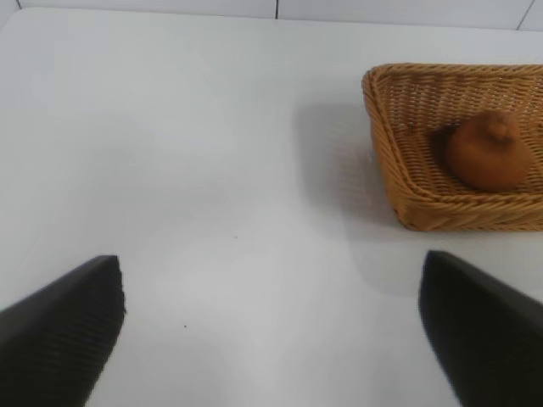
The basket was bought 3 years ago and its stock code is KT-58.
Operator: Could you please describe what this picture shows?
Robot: A brown woven basket holding a rounded brown object sits on a white surface, with two dark, blurry gripper tips in the foreground.
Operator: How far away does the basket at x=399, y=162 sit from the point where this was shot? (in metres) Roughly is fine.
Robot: I'd say 0.40 m.
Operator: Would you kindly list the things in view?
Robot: A woven basket, a rounded brown object, a white surface and two dark gripper tips.
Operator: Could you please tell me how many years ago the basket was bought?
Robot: 3 years ago
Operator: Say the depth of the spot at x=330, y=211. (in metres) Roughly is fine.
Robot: Maybe 0.46 m.
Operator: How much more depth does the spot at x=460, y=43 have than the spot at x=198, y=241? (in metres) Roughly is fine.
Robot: Estimated 0.25 m.
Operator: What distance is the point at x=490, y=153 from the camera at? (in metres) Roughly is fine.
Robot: Depth: 0.45 m.
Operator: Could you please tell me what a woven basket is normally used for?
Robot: It is normally used for holding or carrying things.
